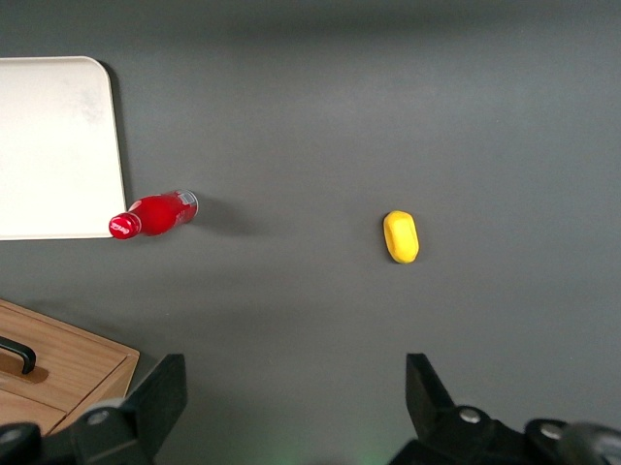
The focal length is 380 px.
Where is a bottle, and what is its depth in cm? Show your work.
Pixel: (153, 215)
Opposite edges: (149, 197), (157, 234)
Apparent span = sqrt((157 - 149)^2 + (234 - 197)^2) = 38 px
Real span: about 4.9 cm
Depth = focal length * real span / apparent span = 380 * 4.9 / 38 = 49.0 cm
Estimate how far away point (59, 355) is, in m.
0.55
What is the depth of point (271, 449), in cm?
67.4
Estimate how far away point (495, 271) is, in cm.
60.8
